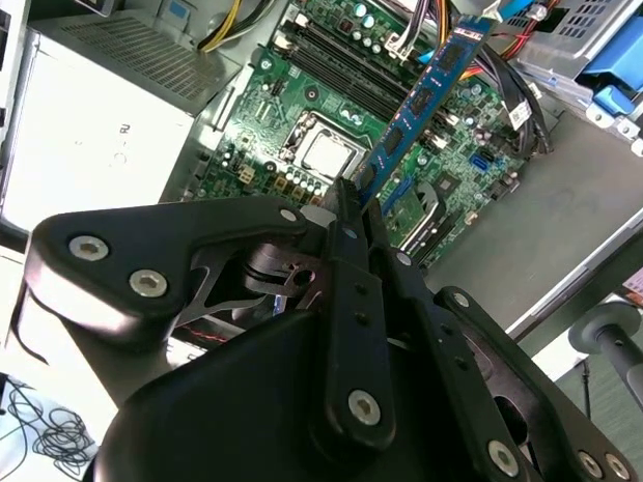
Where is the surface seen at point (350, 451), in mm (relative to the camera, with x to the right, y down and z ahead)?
(4, 31, 61)

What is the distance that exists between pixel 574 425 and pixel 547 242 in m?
0.247

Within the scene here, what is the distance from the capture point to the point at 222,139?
0.358 m

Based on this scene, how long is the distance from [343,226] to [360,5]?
0.234m

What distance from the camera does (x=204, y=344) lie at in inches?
10.93

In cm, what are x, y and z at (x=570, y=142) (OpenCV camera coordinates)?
(20.3, -8.0, 33.0)

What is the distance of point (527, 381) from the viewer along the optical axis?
3.92 inches

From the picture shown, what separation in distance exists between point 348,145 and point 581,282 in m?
0.202

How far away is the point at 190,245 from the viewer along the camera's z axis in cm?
8.7

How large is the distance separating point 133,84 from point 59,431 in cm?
206.8

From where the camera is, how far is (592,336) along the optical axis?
491 millimetres

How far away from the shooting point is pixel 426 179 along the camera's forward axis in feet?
1.132

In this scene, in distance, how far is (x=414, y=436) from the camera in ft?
0.245

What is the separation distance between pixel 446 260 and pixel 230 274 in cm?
33.6

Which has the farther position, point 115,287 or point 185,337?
point 185,337

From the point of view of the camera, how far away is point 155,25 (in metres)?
0.297

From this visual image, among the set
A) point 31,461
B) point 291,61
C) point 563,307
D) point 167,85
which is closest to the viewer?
point 167,85

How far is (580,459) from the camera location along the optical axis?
0.265ft

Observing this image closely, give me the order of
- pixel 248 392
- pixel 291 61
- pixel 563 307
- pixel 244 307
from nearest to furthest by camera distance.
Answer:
pixel 248 392 < pixel 244 307 < pixel 563 307 < pixel 291 61

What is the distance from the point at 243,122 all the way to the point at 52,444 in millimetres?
2087

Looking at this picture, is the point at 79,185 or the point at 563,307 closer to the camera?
the point at 79,185

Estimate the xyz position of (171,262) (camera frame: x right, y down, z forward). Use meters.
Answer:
(-0.029, 0.004, 0.080)
